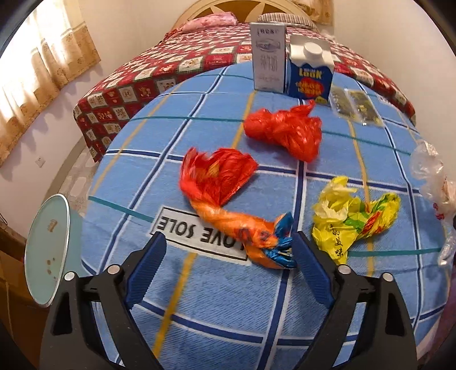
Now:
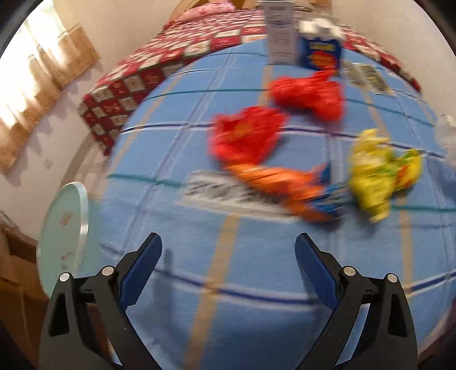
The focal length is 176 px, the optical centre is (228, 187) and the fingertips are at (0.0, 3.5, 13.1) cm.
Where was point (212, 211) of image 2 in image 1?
[178, 246]
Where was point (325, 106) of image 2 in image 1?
[299, 146]
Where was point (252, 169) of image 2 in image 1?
[216, 211]
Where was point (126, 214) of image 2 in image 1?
[103, 238]
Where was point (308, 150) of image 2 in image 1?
[277, 192]
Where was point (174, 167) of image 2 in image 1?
[148, 199]
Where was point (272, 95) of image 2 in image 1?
[249, 129]
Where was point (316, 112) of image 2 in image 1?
[290, 151]
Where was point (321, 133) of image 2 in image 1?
[293, 174]
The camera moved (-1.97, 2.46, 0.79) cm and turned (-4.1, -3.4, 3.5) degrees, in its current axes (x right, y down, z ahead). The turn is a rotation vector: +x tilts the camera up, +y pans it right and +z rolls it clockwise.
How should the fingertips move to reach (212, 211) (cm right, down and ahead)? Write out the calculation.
Match in image 1: (178, 246)
Lens distortion: too large to triangulate
Depth by eye ≈ 13.8 cm
Right of the camera = (x - centre x) · depth / focal length = (212 - 228) · 13.8 / 176 = -1.3 cm
Down from the camera = (y - centre y) · depth / focal length = (211 - 187) · 13.8 / 176 = 1.9 cm
Offset = (right, down, depth) - fingertips = (-1.3, 1.9, 13.8) - (0.0, 3.5, 13.1) = (-1.3, -1.6, 0.7) cm
Is that point where the fingertips would close? maybe
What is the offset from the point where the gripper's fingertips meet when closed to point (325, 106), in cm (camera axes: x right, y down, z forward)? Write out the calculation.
Match in image 1: (299, 146)
Lens distortion: too large to triangulate
Depth by eye ≈ 13.9 cm
Right of the camera ≈ 9.4 cm
Down from the camera ≈ -7.8 cm
Offset = (right, down, depth) - fingertips = (9.4, -7.8, 13.9) - (0.0, 3.5, 13.1) = (9.4, -11.3, 0.8) cm
Is that point where the fingertips would close? no
